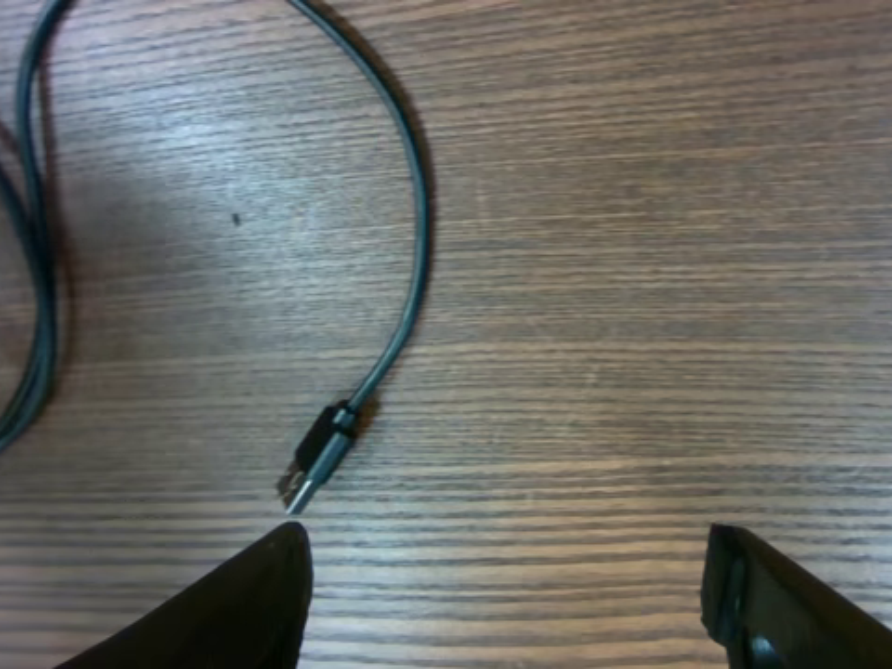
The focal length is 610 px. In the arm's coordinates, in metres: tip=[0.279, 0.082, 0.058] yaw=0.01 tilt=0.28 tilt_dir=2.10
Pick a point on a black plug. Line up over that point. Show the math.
Black plug: at (329, 437)
Spot straight below the gripper: (554, 415)
Error right in the image ≈ -0.063 m
Error up in the image ≈ -0.009 m
Image right, in the arm's axes = (cos(yaw), sin(yaw)) = (cos(0.01), sin(0.01)) = (1.000, 0.010)
Image up, in the arm's axes = (-sin(yaw), cos(yaw)) = (-0.010, 1.000)
Move = error right × image right + error up × image up = -0.063 × (1.000, 0.010) + (-0.009) × (-0.010, 1.000) = (-0.063, -0.010) m
New position = tip + move = (0.279, 0.082) + (-0.063, -0.010) = (0.216, 0.072) m
Distance to move = √((-0.063)² + (-0.010)²) = 0.064 m
Lined up before the move (within 0.02 m)? 0.064 ≥ 0.02, so no
